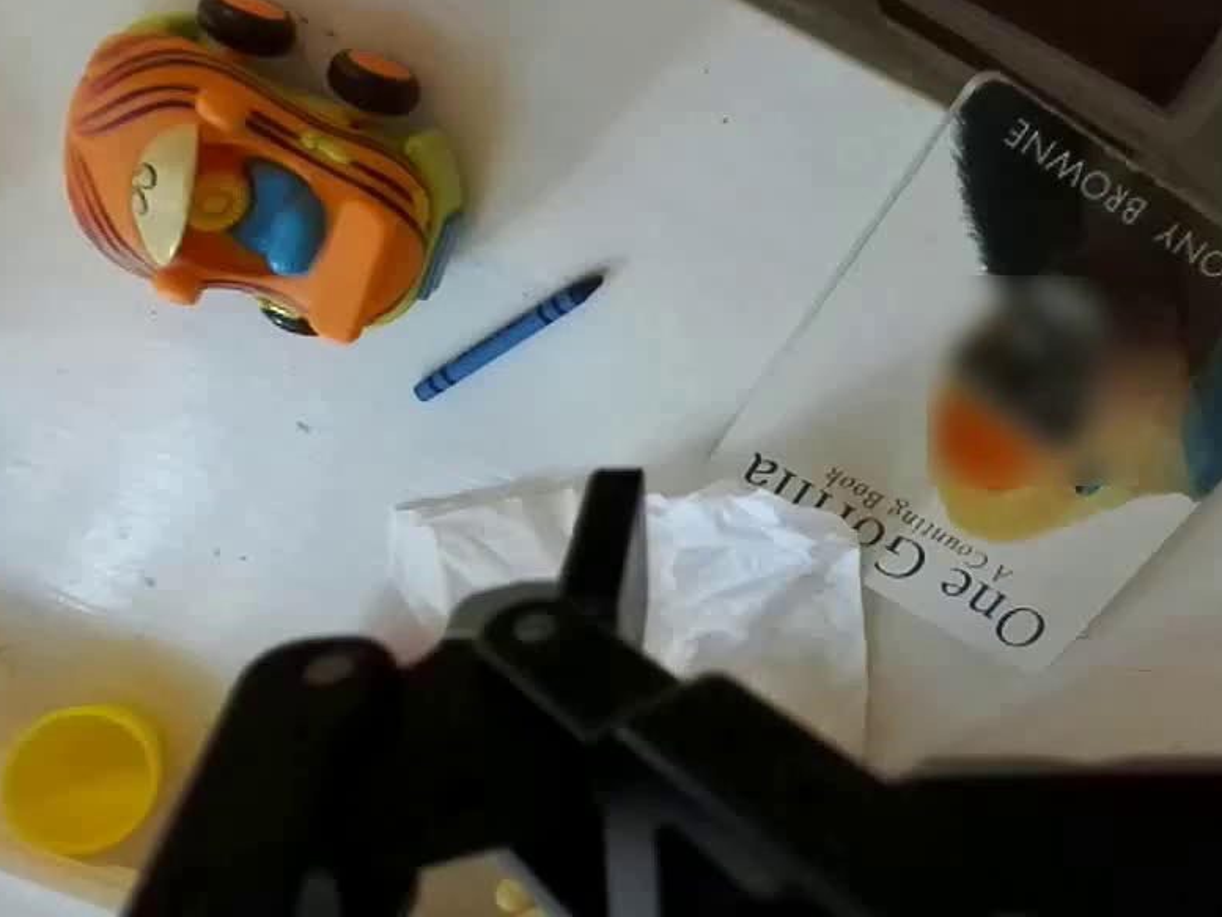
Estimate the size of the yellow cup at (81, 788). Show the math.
Real size: about 6.1 cm
Edge pixels: (81, 707), (81, 856)
Apparent size = 856 - 707 = 149 px
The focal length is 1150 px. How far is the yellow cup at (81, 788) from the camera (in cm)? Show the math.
Depth = focal length * real size / apparent size = 1150 * 6.1 / 149 = 47.1 cm
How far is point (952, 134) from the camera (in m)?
0.379
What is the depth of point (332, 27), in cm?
38.3
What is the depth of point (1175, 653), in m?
0.461
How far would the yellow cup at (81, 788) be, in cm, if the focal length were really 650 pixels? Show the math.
Depth = focal length * real size / apparent size = 650 * 6.1 / 149 = 26.6 cm
